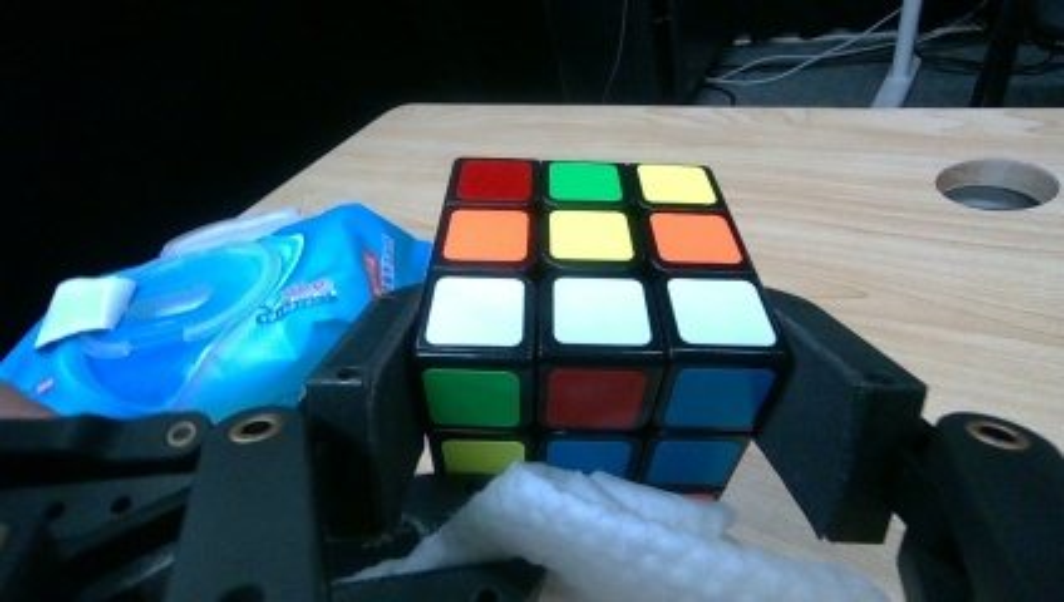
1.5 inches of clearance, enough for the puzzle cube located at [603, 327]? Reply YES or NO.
NO.
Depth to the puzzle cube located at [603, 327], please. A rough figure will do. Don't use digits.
Three inches.
